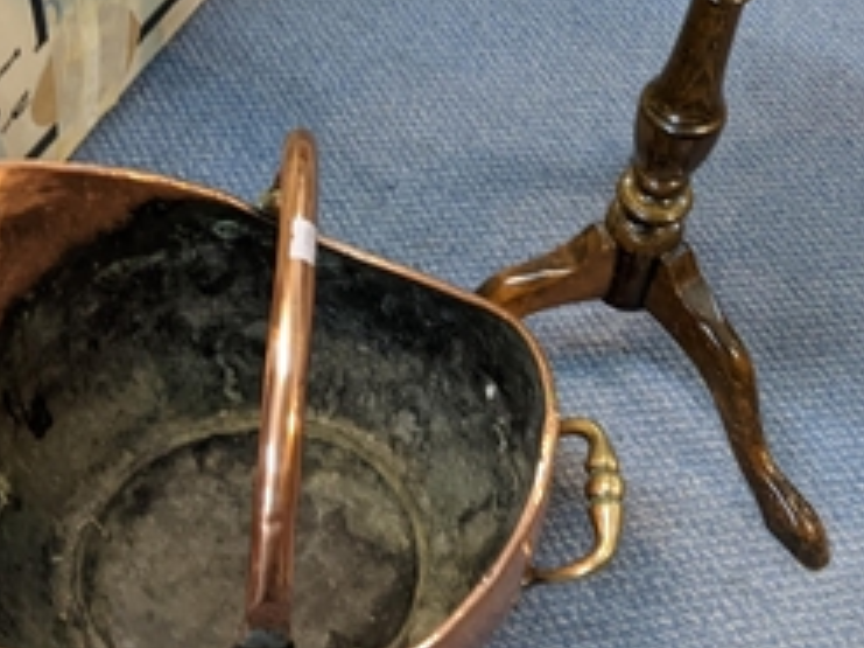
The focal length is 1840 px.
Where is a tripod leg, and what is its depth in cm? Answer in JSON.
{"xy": [732, 401], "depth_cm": 111.5}
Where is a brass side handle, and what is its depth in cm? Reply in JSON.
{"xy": [596, 506], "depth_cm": 92.9}
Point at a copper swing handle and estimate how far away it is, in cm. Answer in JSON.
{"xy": [278, 439], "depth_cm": 74.8}
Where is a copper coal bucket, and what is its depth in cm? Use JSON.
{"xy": [155, 457], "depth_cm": 105.2}
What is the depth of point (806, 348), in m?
1.22
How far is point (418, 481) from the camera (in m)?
1.04
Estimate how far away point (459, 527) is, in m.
1.02
